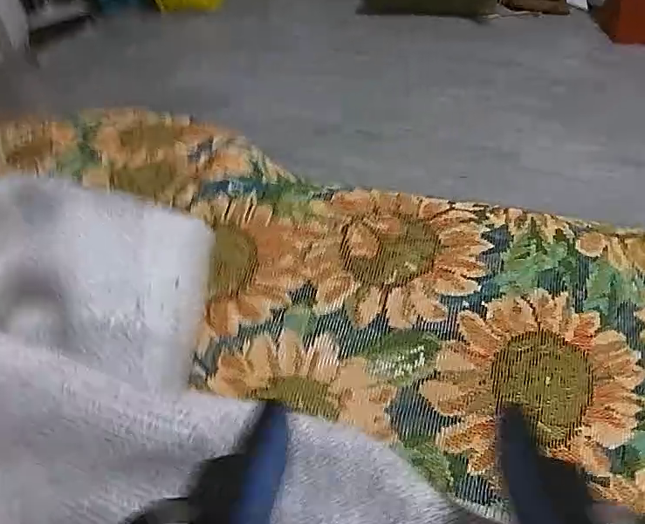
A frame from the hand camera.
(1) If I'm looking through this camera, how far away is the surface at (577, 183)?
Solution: Close to 1.16m.
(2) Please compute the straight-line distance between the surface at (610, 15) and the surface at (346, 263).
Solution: It's about 1.86m.
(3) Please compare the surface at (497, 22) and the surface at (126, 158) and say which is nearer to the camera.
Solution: Should be the surface at (126, 158).
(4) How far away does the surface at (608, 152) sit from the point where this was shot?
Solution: 1.22m, roughly.
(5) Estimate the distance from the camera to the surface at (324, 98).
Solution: Roughly 1.46m.
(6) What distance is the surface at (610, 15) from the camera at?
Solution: Roughly 1.53m.
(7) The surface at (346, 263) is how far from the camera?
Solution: Somewhere near 0.20m.
